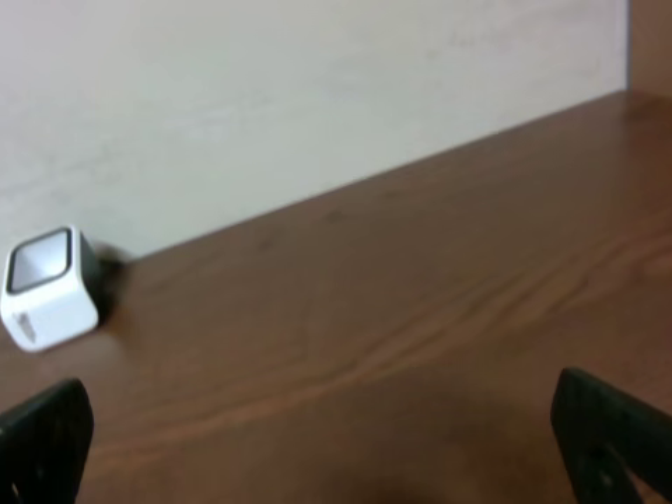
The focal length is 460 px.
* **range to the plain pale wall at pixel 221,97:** 0.53m
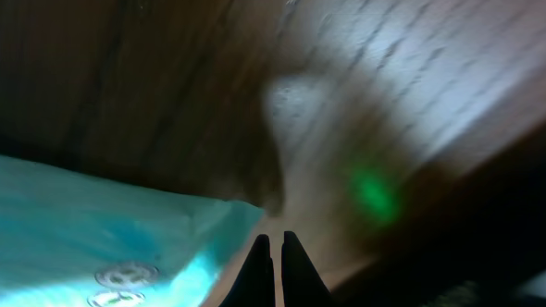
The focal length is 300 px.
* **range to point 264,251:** 0.08m
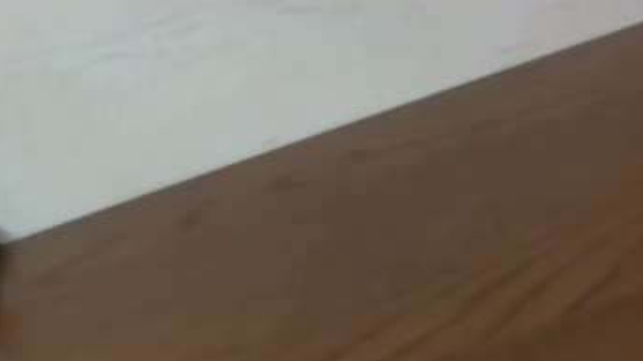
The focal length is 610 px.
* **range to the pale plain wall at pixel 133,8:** 0.53m
